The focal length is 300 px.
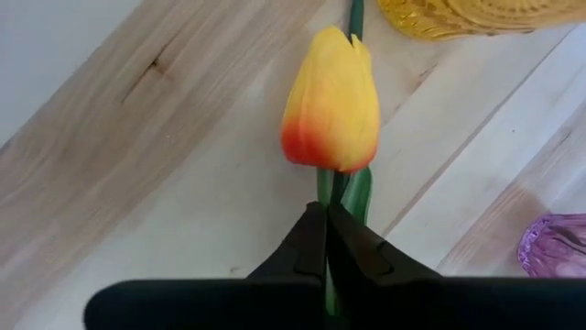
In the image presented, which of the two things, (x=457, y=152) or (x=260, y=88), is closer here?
(x=260, y=88)

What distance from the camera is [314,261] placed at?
64 mm

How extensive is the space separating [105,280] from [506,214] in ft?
0.659

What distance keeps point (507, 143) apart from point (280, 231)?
4.97 inches

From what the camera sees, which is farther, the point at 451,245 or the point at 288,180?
the point at 451,245

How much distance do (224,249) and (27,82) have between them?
84 mm

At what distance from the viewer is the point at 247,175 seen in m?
0.115

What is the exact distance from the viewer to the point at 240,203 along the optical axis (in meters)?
0.117

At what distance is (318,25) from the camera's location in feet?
0.353

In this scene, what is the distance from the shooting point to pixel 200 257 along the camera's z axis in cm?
11.8

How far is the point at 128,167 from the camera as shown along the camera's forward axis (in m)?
0.101

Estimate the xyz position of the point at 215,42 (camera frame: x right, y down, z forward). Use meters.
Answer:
(-0.027, -0.042, 0.099)

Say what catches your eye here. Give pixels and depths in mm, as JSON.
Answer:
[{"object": "yellow-orange tulip", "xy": [331, 99], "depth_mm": 92}]

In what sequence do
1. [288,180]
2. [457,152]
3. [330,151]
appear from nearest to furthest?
[330,151] → [288,180] → [457,152]

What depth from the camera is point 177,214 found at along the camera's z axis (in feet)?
0.364

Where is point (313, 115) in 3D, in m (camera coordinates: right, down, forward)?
(0.005, -0.016, 0.092)

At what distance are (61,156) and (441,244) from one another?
0.172 metres

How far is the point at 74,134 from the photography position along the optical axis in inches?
3.70
